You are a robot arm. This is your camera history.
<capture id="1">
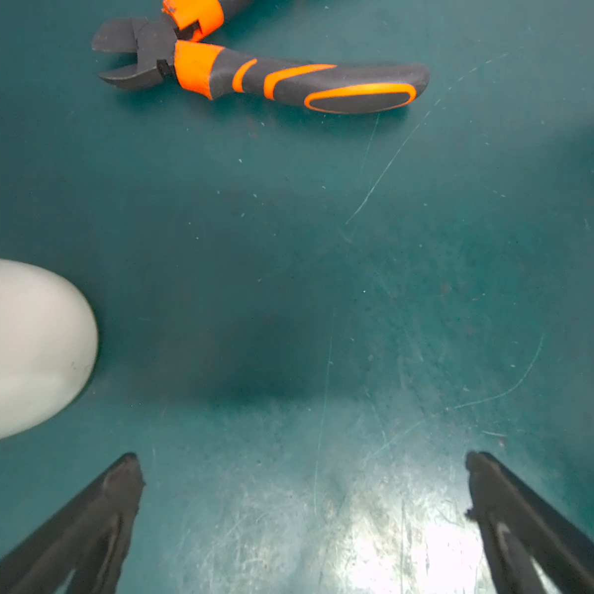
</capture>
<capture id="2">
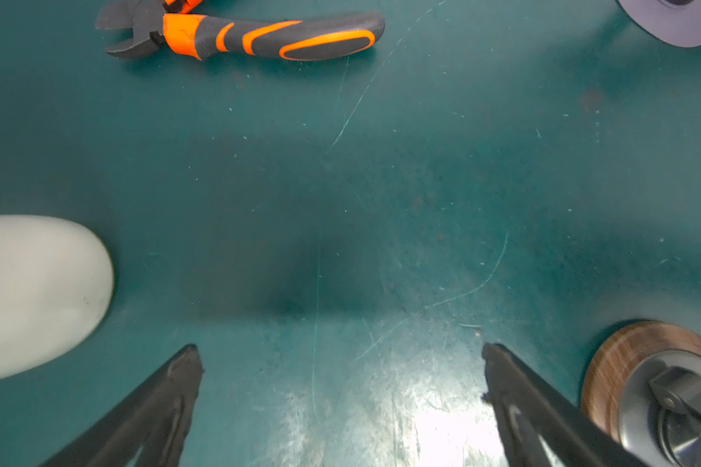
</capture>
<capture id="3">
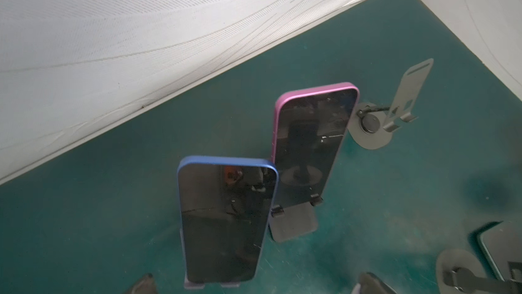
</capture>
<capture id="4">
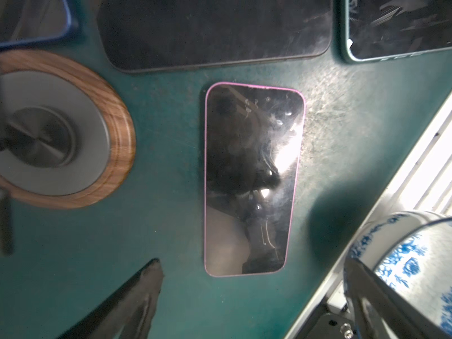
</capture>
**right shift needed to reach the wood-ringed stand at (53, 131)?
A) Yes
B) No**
B

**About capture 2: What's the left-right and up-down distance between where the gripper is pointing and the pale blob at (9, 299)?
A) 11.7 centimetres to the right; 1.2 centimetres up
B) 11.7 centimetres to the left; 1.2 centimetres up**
B

